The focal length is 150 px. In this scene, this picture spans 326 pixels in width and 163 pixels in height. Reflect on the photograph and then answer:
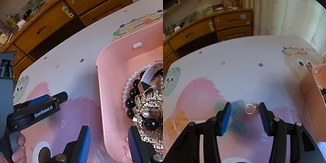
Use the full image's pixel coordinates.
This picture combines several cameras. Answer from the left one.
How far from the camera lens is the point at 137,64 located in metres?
0.223

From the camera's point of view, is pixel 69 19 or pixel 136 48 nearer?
pixel 136 48

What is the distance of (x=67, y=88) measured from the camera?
1.021 ft

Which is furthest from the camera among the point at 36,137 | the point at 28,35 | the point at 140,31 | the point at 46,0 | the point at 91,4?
the point at 46,0

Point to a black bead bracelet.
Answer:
(133, 94)

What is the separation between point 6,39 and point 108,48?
3.819 feet

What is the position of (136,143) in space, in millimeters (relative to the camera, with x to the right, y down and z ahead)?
(37, 44, 91)

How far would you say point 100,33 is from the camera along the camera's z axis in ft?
1.159

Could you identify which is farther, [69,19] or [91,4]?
[69,19]

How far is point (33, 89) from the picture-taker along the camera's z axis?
16.45 inches

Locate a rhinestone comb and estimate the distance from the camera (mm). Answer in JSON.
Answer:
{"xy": [158, 108], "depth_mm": 133}

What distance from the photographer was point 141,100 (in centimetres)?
14.4

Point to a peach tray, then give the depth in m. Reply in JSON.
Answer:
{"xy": [108, 99], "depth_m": 0.184}

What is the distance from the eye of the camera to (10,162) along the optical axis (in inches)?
6.28

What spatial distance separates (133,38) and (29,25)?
865mm

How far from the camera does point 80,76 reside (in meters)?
0.306

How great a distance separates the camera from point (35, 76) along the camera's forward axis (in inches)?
18.16

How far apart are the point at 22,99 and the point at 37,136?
0.177 metres

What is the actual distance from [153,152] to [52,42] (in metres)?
1.013

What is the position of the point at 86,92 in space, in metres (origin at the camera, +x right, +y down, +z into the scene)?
(0.010, 0.021, 0.267)
